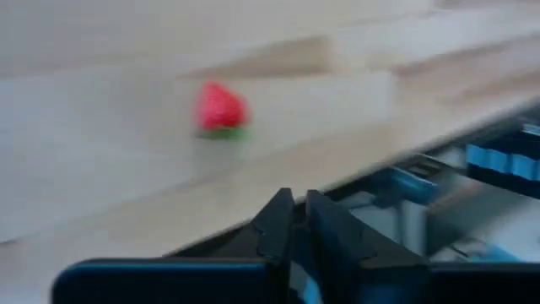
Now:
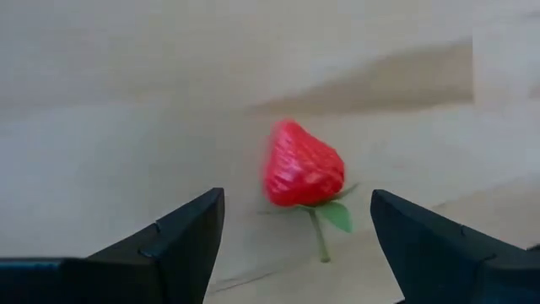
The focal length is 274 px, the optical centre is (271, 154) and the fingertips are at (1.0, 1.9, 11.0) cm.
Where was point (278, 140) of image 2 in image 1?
[203, 93]
